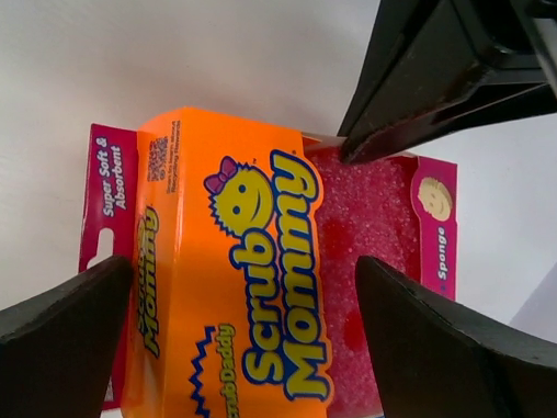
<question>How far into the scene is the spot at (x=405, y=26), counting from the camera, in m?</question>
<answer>0.116 meters.</answer>
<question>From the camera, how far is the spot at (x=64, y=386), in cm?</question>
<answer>9.2 centimeters.</answer>
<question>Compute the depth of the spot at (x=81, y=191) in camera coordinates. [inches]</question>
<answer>8.7 inches.</answer>
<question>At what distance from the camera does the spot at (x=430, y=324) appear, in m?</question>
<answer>0.090 meters.</answer>
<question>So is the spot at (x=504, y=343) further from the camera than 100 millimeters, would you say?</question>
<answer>No.</answer>
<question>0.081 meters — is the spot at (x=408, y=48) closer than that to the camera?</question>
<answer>No.</answer>
